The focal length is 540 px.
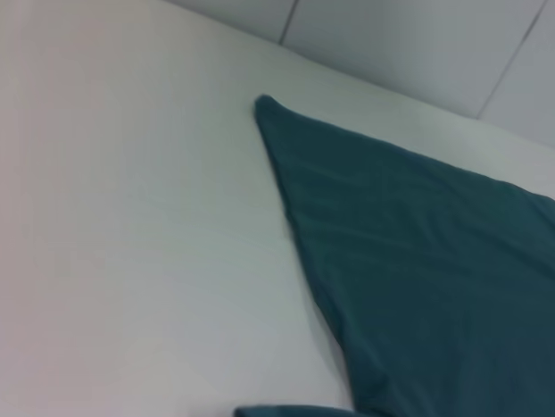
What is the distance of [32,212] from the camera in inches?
12.18

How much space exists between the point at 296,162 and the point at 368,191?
2.99 inches

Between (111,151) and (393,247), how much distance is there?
0.768 ft

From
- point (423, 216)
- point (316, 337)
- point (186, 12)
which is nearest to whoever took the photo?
point (316, 337)

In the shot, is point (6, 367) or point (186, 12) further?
point (186, 12)

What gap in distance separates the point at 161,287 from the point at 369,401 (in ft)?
0.414

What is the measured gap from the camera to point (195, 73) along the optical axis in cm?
62.1

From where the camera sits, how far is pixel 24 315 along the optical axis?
0.247m

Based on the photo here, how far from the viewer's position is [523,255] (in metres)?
0.539

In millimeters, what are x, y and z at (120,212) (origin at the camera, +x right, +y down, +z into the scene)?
(-99, 3, 341)

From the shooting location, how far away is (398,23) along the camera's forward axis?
36.00 inches

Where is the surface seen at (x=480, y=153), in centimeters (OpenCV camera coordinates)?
(30.3, -8.3, 82.2)

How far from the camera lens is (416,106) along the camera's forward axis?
3.014 ft

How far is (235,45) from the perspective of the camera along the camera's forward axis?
2.615 feet

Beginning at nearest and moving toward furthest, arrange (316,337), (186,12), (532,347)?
(316,337) < (532,347) < (186,12)

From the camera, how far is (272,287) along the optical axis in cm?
33.7

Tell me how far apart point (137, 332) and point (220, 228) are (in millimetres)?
120

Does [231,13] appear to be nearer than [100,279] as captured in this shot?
No

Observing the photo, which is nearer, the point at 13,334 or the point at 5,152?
the point at 13,334

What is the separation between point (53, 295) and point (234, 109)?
349 mm

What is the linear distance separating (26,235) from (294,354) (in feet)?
0.516

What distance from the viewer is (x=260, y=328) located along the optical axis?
30.2 cm

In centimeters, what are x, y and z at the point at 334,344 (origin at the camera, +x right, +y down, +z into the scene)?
(3.3, 7.9, 31.5)
